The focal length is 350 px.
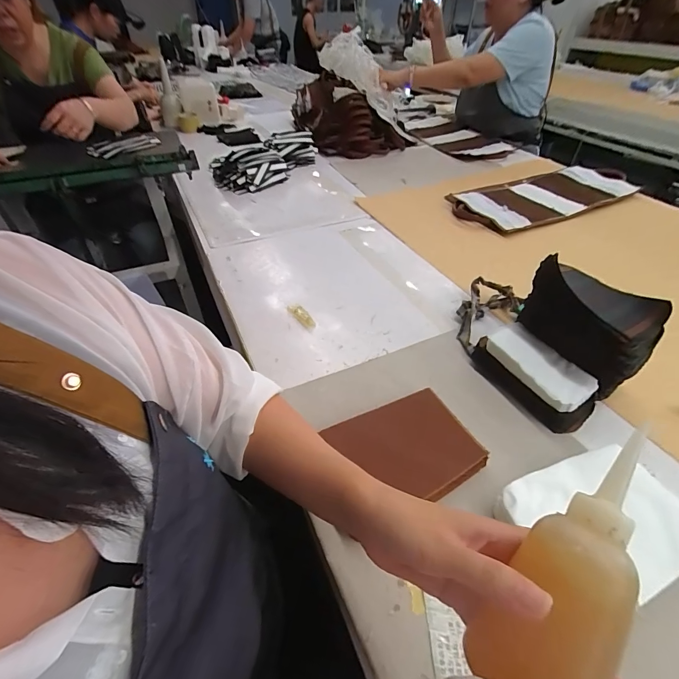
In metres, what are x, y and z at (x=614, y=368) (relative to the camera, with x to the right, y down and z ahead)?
(0.370, 0.039, 0.477)

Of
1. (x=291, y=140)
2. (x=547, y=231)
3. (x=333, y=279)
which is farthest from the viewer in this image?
(x=291, y=140)

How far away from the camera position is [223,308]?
689 mm

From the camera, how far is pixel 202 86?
1544 millimetres

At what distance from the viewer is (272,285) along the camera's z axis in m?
0.758

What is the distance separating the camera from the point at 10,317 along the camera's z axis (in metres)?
0.197

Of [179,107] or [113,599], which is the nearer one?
[113,599]

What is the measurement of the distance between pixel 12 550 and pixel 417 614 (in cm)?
33.7

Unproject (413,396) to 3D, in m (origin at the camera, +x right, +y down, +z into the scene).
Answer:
(0.108, 0.084, 0.517)

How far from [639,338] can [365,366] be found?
0.361 m

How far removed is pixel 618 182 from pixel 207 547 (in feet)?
4.473

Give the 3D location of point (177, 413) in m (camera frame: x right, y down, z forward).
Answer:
(-0.141, 0.064, 0.308)

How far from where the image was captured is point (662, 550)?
356mm

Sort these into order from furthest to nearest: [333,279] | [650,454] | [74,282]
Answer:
[333,279], [650,454], [74,282]

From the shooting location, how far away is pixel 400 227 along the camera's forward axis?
42.31 inches

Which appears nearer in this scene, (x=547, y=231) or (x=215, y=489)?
(x=215, y=489)

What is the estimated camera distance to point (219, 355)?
1.195 ft

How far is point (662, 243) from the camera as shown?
849 millimetres

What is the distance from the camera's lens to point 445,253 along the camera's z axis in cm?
104.2

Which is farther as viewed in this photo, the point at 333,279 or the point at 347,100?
the point at 347,100

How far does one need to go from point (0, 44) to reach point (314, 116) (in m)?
0.904

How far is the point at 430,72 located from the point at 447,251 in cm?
70.0

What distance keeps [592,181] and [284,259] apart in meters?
0.992
